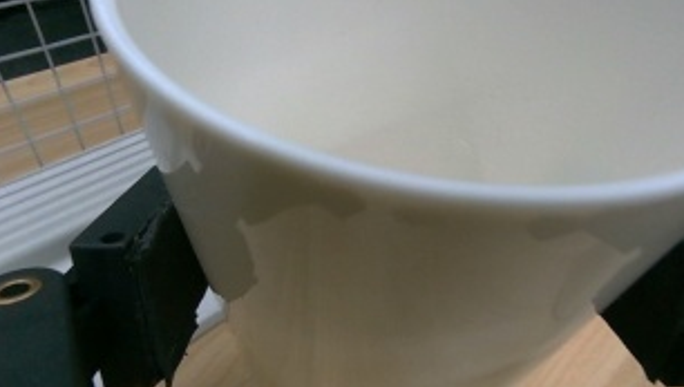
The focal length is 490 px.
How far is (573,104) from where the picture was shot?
0.308ft

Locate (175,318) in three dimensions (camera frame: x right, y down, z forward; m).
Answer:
(-0.028, 0.021, 0.081)

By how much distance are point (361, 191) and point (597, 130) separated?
0.224ft

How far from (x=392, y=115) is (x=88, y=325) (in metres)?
0.078

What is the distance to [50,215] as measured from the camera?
10.54 inches

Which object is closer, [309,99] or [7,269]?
[309,99]

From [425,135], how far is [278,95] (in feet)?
0.123

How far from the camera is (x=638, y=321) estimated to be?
8.3cm

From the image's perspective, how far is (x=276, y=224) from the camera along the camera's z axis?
4.9 centimetres

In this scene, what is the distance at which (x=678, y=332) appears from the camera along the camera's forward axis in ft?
0.244

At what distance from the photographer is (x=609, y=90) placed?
88 millimetres

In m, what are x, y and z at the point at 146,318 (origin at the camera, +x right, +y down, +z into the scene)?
(-0.030, 0.019, 0.074)

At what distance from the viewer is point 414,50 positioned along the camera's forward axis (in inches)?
4.30

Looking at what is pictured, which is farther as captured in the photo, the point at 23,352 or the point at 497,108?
the point at 497,108

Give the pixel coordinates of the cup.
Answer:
(463, 168)

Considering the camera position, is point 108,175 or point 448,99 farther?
point 108,175

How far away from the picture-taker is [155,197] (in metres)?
0.083

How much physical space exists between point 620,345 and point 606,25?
223 mm
